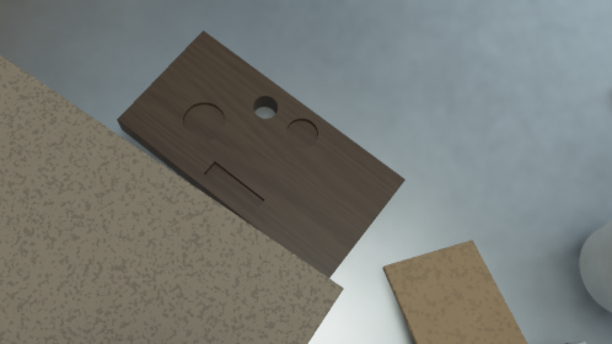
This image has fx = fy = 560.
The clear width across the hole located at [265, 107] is 0.6 in.
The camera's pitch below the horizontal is 69°.
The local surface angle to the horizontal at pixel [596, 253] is 82°.
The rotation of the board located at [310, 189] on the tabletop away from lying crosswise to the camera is 37°.
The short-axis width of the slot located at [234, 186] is 0.4 in.
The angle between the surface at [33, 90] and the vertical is 90°.
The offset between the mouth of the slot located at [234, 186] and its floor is 0.2 in.
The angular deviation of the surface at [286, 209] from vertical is 90°.
